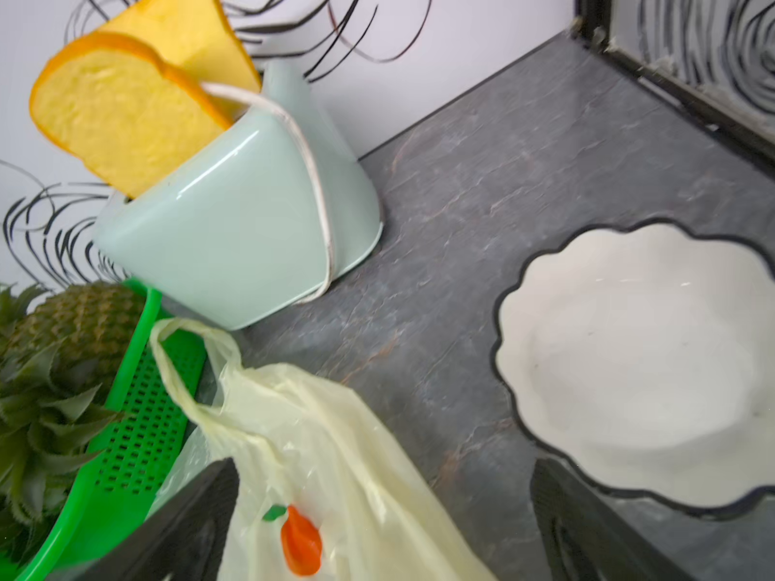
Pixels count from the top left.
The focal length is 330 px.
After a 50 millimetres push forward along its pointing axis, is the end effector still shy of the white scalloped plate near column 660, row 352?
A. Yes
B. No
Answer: A
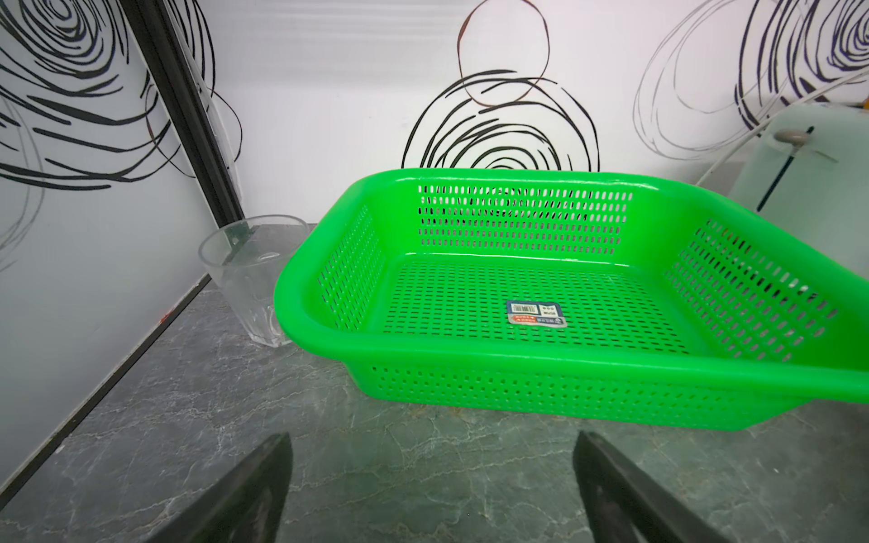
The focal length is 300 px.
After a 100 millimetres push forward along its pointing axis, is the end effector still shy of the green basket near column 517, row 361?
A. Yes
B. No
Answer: B
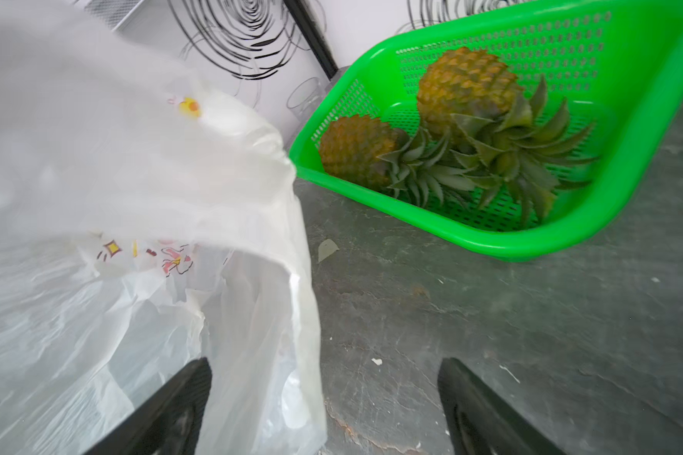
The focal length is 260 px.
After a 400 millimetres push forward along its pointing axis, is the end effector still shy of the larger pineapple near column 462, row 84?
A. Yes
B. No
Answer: B
